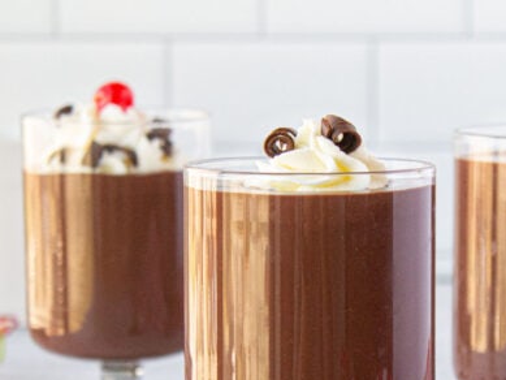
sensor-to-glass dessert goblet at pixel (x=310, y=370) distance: 67 centimeters
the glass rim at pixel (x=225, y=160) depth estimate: 71 centimeters
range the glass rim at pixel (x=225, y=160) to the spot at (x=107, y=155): 15 centimeters
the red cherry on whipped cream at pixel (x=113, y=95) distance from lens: 85 centimeters
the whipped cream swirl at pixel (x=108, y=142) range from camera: 85 centimeters
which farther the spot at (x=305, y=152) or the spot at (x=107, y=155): The spot at (x=107, y=155)
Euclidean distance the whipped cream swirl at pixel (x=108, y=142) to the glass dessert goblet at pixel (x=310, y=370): 21 centimeters
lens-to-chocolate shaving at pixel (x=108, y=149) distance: 85 centimeters
